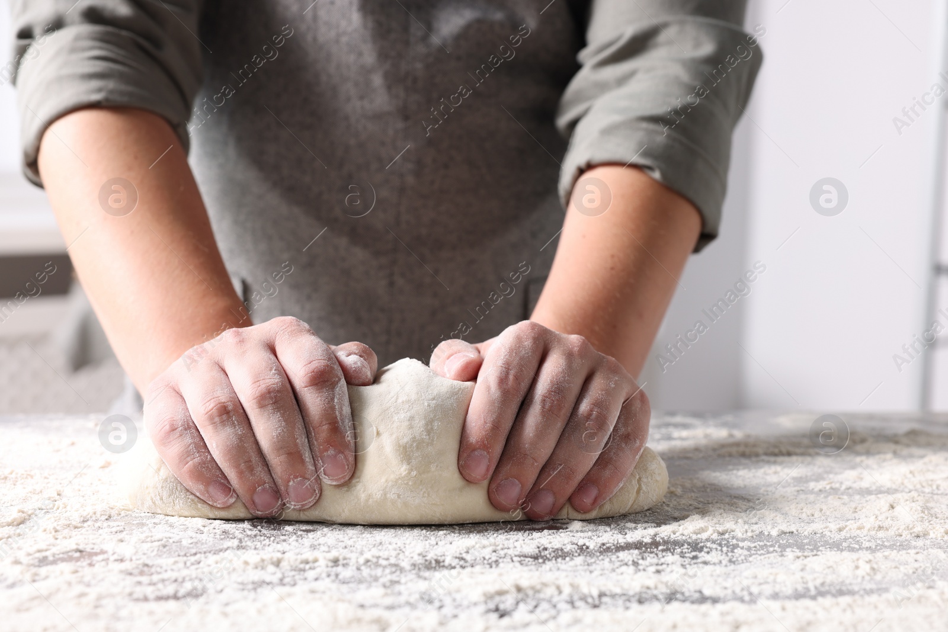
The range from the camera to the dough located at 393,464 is 52 centimeters.
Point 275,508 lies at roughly 51 centimeters from the camera.
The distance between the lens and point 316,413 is 50 centimeters.
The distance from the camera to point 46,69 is 64 centimeters.
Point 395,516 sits 52 centimeters from the camera.
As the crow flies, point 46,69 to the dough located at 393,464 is 35 centimeters.
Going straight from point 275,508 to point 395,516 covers 6 centimeters.
